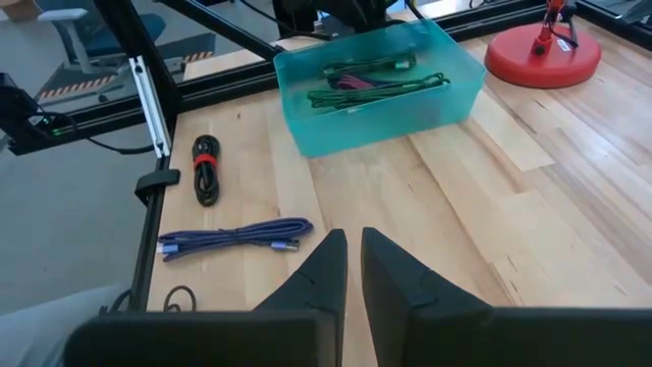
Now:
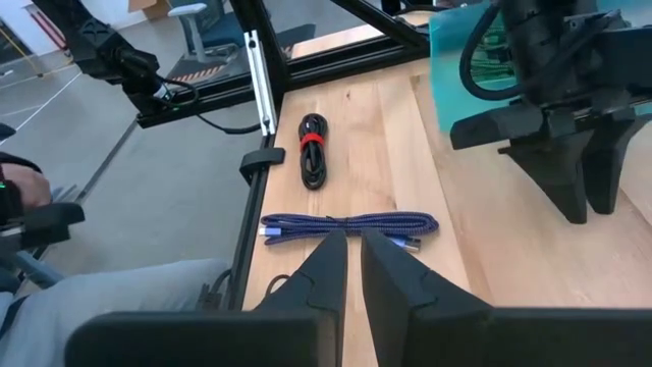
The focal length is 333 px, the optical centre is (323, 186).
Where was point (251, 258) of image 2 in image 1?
[150, 275]
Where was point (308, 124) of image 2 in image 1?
[200, 146]
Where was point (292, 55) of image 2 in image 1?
[184, 76]
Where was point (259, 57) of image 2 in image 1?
[147, 82]
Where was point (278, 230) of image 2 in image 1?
[175, 247]
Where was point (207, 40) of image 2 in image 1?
[92, 48]
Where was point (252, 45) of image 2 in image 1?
[138, 70]
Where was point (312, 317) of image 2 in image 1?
on the gripper
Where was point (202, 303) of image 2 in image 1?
hidden
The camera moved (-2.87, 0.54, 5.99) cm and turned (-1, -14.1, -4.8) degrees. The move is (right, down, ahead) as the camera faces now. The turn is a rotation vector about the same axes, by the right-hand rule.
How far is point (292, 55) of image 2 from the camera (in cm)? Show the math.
In image 1: (184, 76)
Lens distortion: small
With the camera's turn undone = (184, 76) rotated by (1, 14.1, 4.8) degrees = (281, 69)
Disparity in y = 69 - 55 = 14 px
Pixels from centre = 69 - 186 = -117 px
Depth = (focal length × move down - pixels from centre × move ahead) / disparity = (333 × 0.54 - (-117) × 5.99) / 14 = (179.82 - (-700.83)) / 14 = 880.65 / 14 = 62.9 cm
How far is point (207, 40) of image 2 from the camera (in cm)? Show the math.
In image 1: (92, 48)
Lens distortion: small
With the camera's turn undone = (92, 48) rotated by (1, 14.1, 4.8) degrees = (207, 44)
Disparity in y = 44 - 40 = 4 px, too small to triangulate
Depth by eye ≈ 230.0 cm
